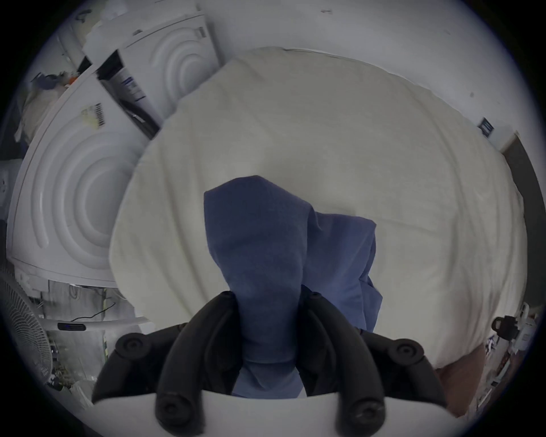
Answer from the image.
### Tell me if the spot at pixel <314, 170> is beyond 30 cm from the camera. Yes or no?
No

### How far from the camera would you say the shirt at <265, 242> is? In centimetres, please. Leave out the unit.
8.6

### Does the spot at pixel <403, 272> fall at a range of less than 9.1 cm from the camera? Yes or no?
No

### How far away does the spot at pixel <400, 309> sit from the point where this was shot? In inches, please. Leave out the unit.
6.9

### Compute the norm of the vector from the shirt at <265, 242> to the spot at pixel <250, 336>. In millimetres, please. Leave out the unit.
57

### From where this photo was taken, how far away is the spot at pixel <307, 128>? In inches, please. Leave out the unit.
11.2

